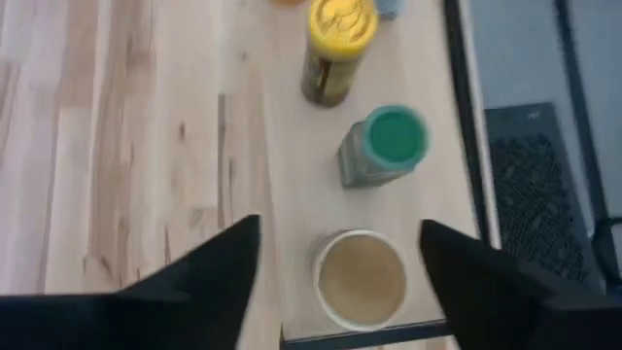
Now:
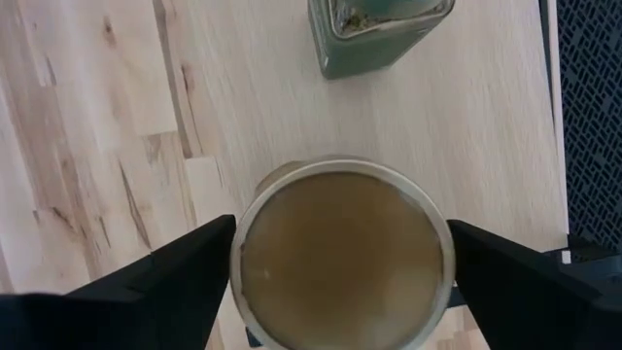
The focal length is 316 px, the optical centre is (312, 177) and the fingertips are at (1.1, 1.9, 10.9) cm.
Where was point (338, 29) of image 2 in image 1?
[364, 173]
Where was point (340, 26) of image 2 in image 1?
[365, 172]
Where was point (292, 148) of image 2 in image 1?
[319, 227]
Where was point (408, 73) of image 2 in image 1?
[392, 190]
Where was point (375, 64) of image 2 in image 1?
[373, 184]
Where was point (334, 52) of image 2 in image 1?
[356, 180]
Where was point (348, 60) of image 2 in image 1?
[361, 182]
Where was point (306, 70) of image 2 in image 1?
[333, 183]
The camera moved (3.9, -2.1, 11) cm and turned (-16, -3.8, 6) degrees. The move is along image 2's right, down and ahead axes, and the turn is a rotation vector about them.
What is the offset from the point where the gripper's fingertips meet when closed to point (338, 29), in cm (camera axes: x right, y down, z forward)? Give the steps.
Match in image 1: (364, 173)
Lens distortion: small
Without the rotation = (364, 173) rotated by (16, 3.8, -6) degrees = (383, 74)
Disparity in x = 383 - 338 = 45 px
Pixels from centre = 383 - 312 = 71 px
Depth = (focal length * move right - pixels from centre * move ahead) / disparity = (316 * 3.9 - 71 * 11) / 45 = (1232.4 - 781) / 45 = 451.4 / 45 = 10.0 cm
Right of the camera = (x - centre x) * depth / focal length = (338 - 312) * 10.0 / 316 = 0.8 cm
Down from the camera = (y - centre y) * depth / focal length = (29 - 177) * 10.0 / 316 = -4.7 cm
Offset = (right, down, depth) - fingertips = (0.8, -4.7, 10.0) - (1.1, 1.9, 10.9) = (-0.3, -6.6, -0.9) cm
Is that point where the fingertips would close? no
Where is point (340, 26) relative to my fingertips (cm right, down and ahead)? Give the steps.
Match in image 1: (365, 172)
Lens distortion: small
Without the rotation = (365, 172) rotated by (16, 3.8, -6) degrees = (384, 73)
Disparity in y = 73 - 26 = 47 px
Pixels from centre = 73 - 177 = -104 px
Depth = (focal length * move down - pixels from centre * move ahead) / disparity = (316 * (-2.1) - (-104) * 11) / 47 = (-663.6 - (-1144)) / 47 = 480.4 / 47 = 10.2 cm
Right of the camera = (x - centre x) * depth / focal length = (340 - 312) * 10.2 / 316 = 0.9 cm
Down from the camera = (y - centre y) * depth / focal length = (26 - 177) * 10.2 / 316 = -4.9 cm
Offset = (right, down, depth) - fingertips = (0.9, -4.9, 10.2) - (1.1, 1.9, 10.9) = (-0.2, -6.8, -0.7) cm
Is that point where the fingertips would close? no
